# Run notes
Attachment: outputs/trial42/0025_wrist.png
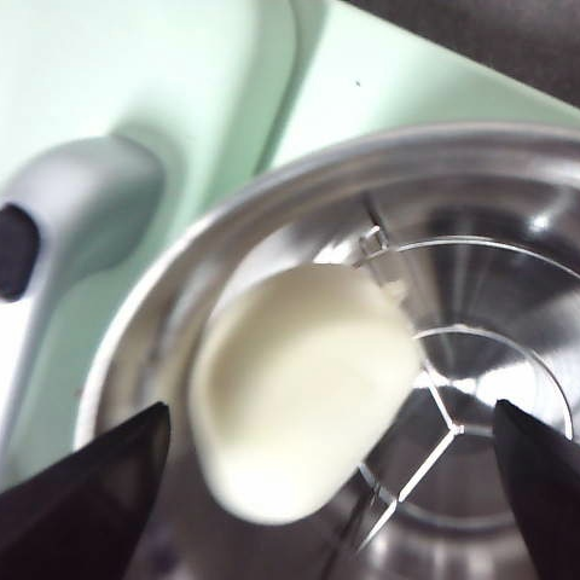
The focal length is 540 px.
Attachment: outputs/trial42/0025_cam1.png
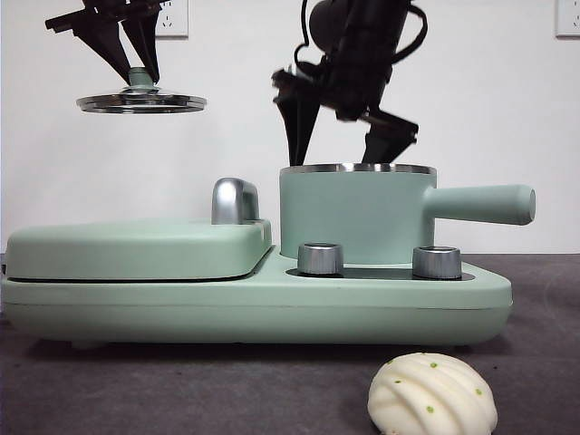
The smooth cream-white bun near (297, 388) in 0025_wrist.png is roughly 6.7 cm across.
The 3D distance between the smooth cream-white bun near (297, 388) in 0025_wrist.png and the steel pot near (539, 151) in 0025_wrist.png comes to 7.4 cm.
